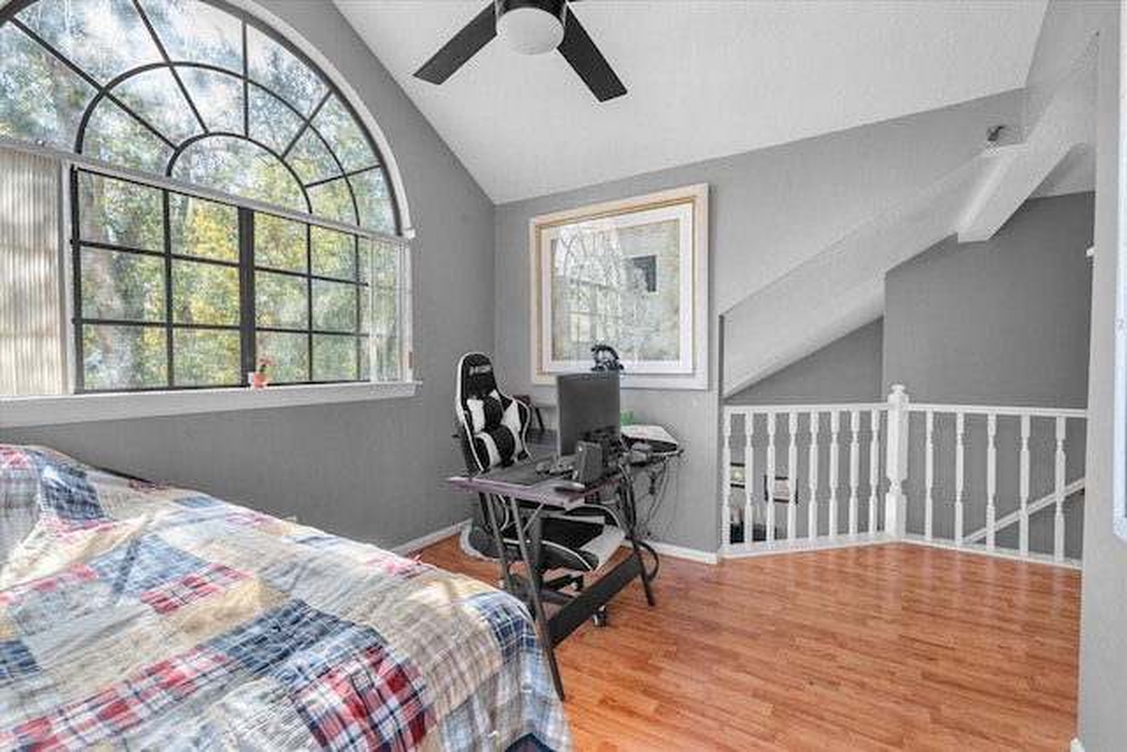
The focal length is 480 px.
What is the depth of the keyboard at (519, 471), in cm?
207.4
